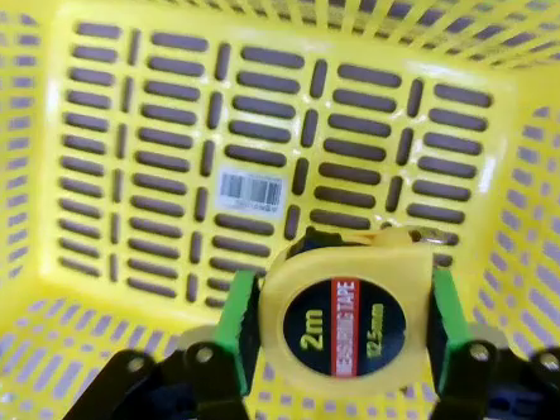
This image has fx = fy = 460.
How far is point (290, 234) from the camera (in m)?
0.26
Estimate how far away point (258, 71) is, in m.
0.24
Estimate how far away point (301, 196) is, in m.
0.26
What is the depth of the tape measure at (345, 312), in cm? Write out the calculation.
Real size ≈ 4.8 cm
Opposite edges: (259, 312), (427, 312)
Apparent size = 427 - 259 = 168 px
Distance from the camera = focal length · real size / apparent size = 460 · 4.8 / 168 = 13.1 cm
